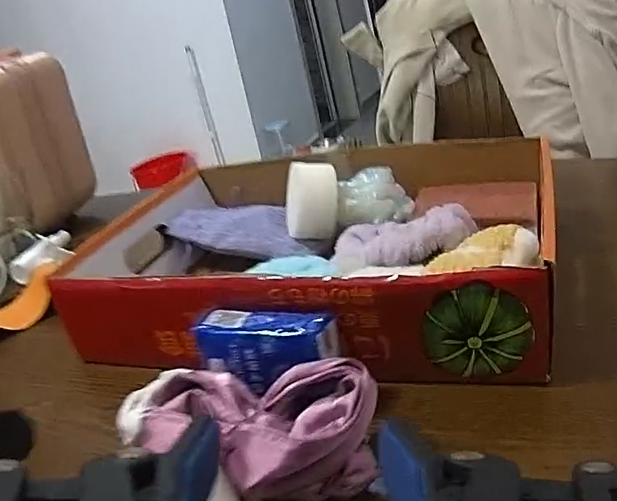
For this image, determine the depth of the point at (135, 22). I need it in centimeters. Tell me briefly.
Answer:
About 289.9 centimeters from the camera.
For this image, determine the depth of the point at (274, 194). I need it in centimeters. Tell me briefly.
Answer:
About 55.6 centimeters from the camera.
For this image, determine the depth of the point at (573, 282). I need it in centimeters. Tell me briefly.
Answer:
About 38.0 centimeters from the camera.
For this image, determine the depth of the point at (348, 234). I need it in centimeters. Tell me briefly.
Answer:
About 43.5 centimeters from the camera.
